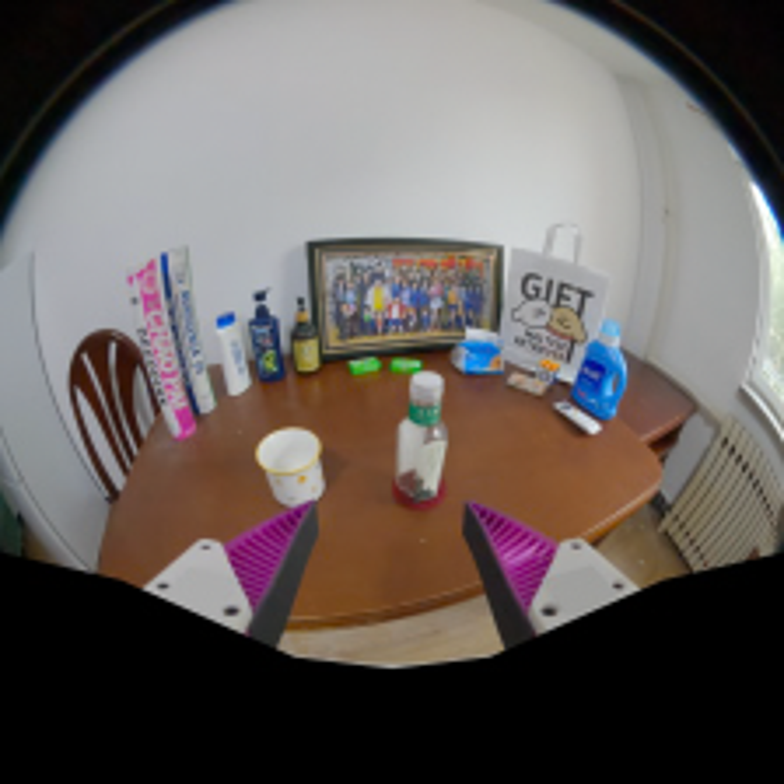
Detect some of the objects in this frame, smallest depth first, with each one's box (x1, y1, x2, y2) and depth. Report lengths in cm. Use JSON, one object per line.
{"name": "clear glass bottle", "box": [396, 371, 448, 504], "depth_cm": 36.3}
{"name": "white cup", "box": [256, 427, 326, 508], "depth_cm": 46.0}
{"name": "blue detergent bottle", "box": [570, 318, 626, 420], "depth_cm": 62.9}
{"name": "white bottle", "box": [217, 312, 252, 396], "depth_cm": 65.4}
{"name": "dark blue pump bottle", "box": [248, 290, 284, 382], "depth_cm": 67.7}
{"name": "white gift bag", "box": [500, 224, 609, 382], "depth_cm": 74.6}
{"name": "brown glass bottle", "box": [290, 298, 322, 374], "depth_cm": 76.1}
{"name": "blue tissue pack", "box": [452, 329, 504, 374], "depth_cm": 79.9}
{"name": "green object", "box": [350, 357, 382, 374], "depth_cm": 80.2}
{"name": "green object", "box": [388, 357, 424, 374], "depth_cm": 80.5}
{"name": "framed group photo", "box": [308, 238, 504, 360], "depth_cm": 84.4}

